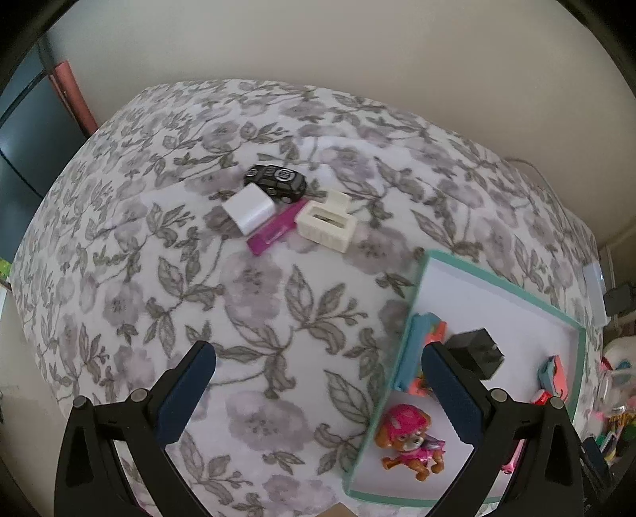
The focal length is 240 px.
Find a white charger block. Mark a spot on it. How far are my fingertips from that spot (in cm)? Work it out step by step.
Where the fingertips would meet: at (316, 337), depth ≈ 13.1 cm
White charger block: at (250, 207), depth ≈ 22.8 cm
Forward = object depth − fingertip depth = 22.8 − 13.1 = 9.7 cm
Right of the fingertips ≈ -6.5 cm
Down from the fingertips ≈ -10.0 cm
Distance = √(forward² + right² + down²) = √(9.7² + (-6.5)² + (-10.0)²) = 15.4 cm
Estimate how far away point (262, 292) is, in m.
0.224
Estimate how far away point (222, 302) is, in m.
0.220
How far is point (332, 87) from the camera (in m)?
0.374
